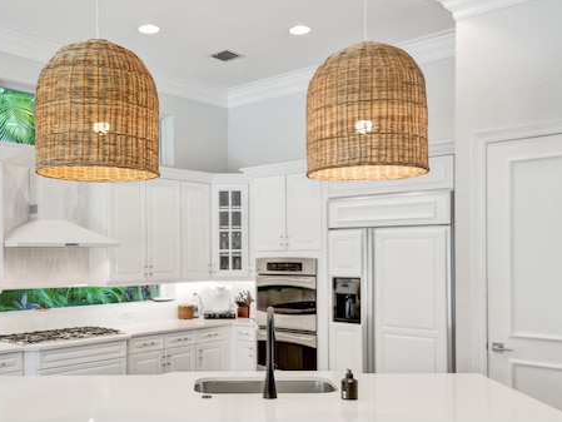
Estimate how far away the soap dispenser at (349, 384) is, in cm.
265.2
